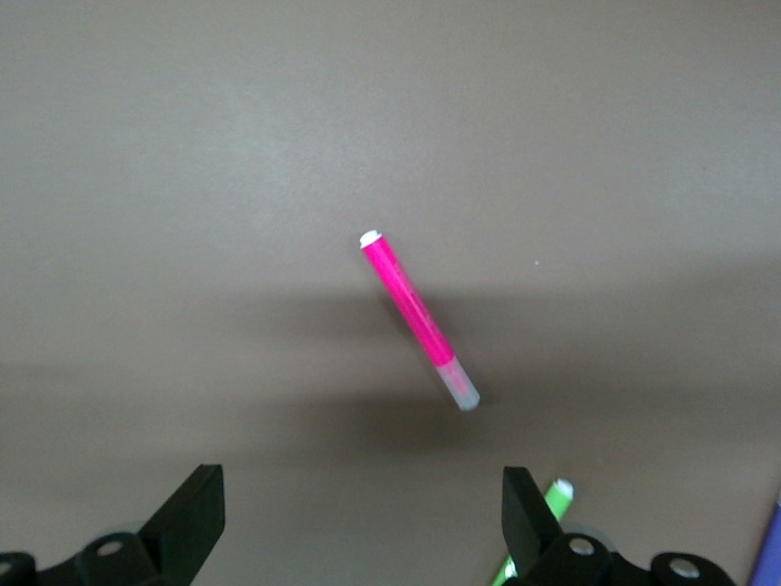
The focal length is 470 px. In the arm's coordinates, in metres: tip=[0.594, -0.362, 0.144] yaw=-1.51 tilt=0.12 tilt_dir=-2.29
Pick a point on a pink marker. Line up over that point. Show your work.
Pink marker: at (375, 247)
Going straight down, the gripper lands at: (358, 356)
Error right in the image: about 0.012 m
Error up in the image: about 0.070 m
Image right, in the arm's axes = (cos(yaw), sin(yaw)) = (cos(-1.51), sin(-1.51)) = (0.061, -0.998)
Image up, in the arm's axes = (-sin(yaw), cos(yaw)) = (0.998, 0.061)
Move = error right * image right + error up * image up = 0.012 * (0.061, -0.998) + 0.070 * (0.998, 0.061) = (0.071, -0.008) m
New position = tip + move = (0.594, -0.362) + (0.071, -0.008) = (0.665, -0.370) m
Length of the move = sqrt(0.071^2 + (-0.008)^2) = 0.071 m
Already lined up (within 0.02 m)? 0.071 >= 0.02, so no
